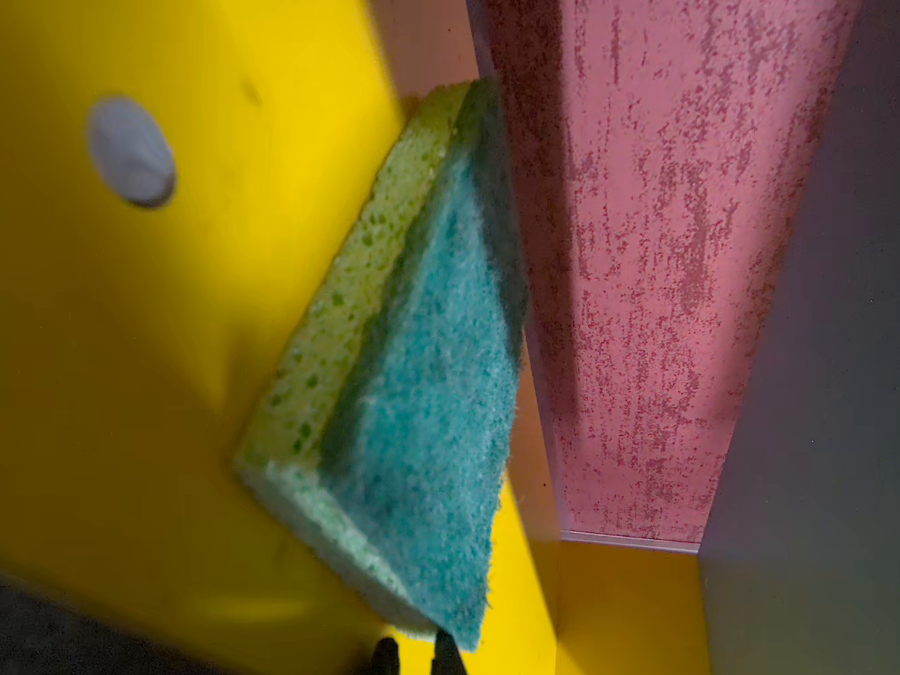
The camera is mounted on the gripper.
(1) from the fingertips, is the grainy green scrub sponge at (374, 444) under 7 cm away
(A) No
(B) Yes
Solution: B
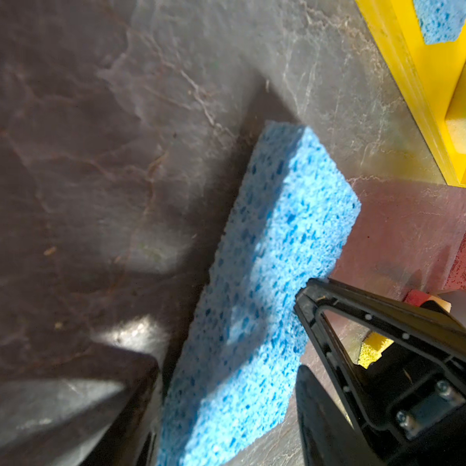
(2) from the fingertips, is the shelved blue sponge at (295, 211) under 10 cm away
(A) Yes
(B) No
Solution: A
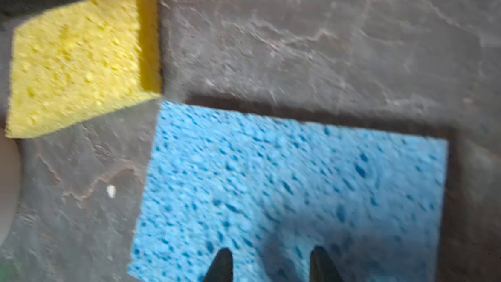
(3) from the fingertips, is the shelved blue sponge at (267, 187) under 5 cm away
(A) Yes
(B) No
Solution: A
